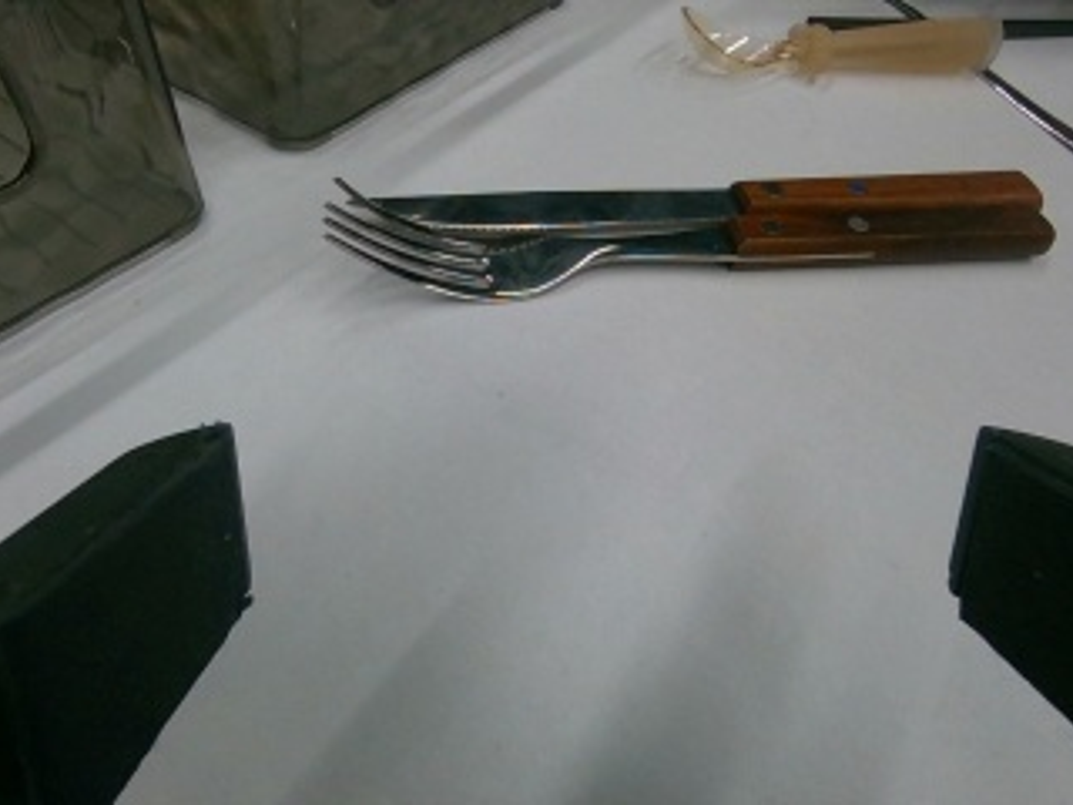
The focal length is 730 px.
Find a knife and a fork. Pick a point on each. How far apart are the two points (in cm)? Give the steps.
Knife: pixel (571, 212), depth ≈ 19.8 cm
Fork: pixel (467, 270), depth ≈ 18.5 cm
Difference across the image ≈ 3.3 cm
Depth difference = 19.8 - 18.5 = 1.3 cm
Distance = √(difference across the image² + depth difference²) = √(3.3² + 1.3²) = 3.5 cm
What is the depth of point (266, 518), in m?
0.142
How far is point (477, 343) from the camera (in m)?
0.175
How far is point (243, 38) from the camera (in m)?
0.191
